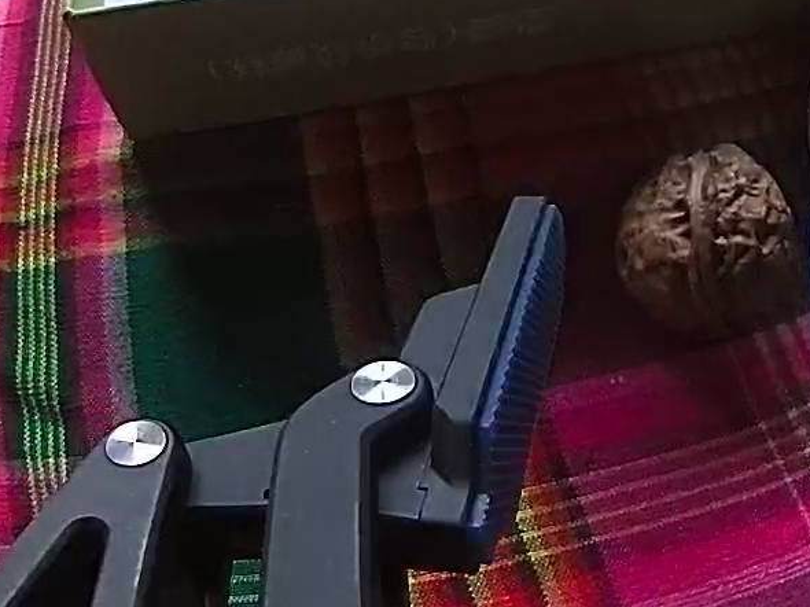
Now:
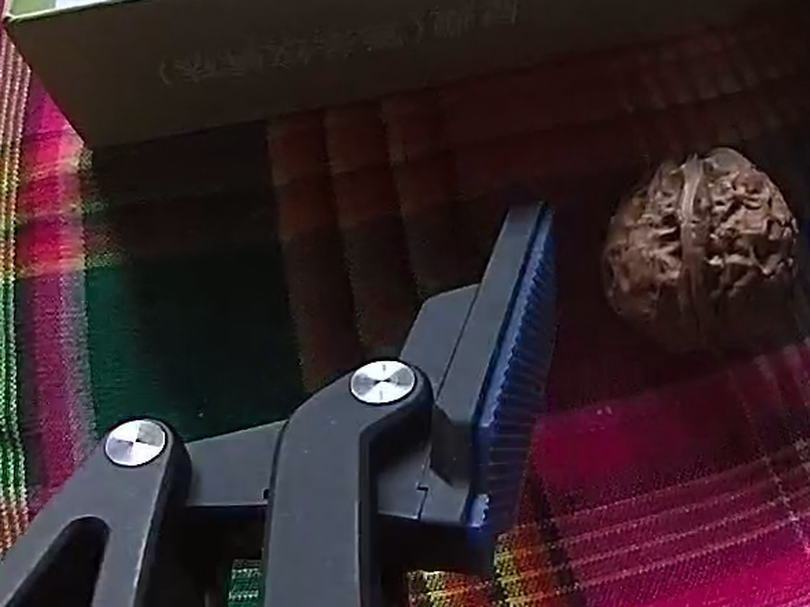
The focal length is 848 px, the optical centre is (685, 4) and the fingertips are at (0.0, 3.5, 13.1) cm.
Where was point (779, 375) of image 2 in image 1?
[774, 351]
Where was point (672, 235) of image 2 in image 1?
[682, 218]
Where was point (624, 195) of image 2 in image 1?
[636, 185]
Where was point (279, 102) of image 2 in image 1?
[312, 99]
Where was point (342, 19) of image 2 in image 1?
[371, 24]
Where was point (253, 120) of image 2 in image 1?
[286, 115]
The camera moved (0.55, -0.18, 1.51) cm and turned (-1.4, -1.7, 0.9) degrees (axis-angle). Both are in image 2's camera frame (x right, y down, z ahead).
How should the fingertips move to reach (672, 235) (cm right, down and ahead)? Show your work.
Same point in image 1: (682, 218)
Lens distortion: small
Corrected for the turn = (682, 218) rotated by (1.4, 1.7, -0.9) degrees = (710, 196)
Parallax in y = 196 − 235 = -39 px
Pixels from centre = 196 − 4 = 192 px
Depth = (focal length × move down − pixels from centre × move ahead) ÷ parallax = (848 × (-0.18) − 192 × 1.51) ÷ (-39) = (-152.64 − 289.92) ÷ (-39) = -442.56 ÷ (-39) = 11.3 cm
Right of the camera = (x − centre x) × depth ÷ focal length = (672 − 685) × 11.3 ÷ 848 = -0.2 cm
Down from the camera = (y − centre y) × depth ÷ focal length = (235 − 4) × 11.3 ÷ 848 = 3.1 cm
Offset = (right, down, depth) − fingertips = (-0.2, 3.1, 11.3) − (0.0, 3.5, 13.1) = (-0.2, -0.4, -1.8) cm
Would closing now pinch that exact spot? yes
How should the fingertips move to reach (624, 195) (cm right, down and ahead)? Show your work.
Same point in image 1: (636, 185)
Lens distortion: small
Corrected for the turn = (636, 185) rotated by (1.4, 1.7, -0.9) degrees = (664, 164)
Parallax in x = 664 − 624 = 40 px
Pixels from centre = 664 − 685 = -21 px
Depth = (focal length × move right − pixels from centre × move ahead) ÷ parallax = (848 × 0.55 − (-21) × 1.51) ÷ 40 = (466.4 − (-31.71)) ÷ 40 = 498.11 ÷ 40 = 12.5 cm
Right of the camera = (x − centre x) × depth ÷ focal length = (624 − 685) × 12.5 ÷ 848 = -0.9 cm
Down from the camera = (y − centre y) × depth ÷ focal length = (195 − 4) × 12.5 ÷ 848 = 2.8 cm
Offset = (right, down, depth) − fingertips = (-0.9, 2.8, 12.5) − (0.0, 3.5, 13.1) = (-0.9, -0.7, -0.6) cm
Would closing now pinch that exact spot? yes
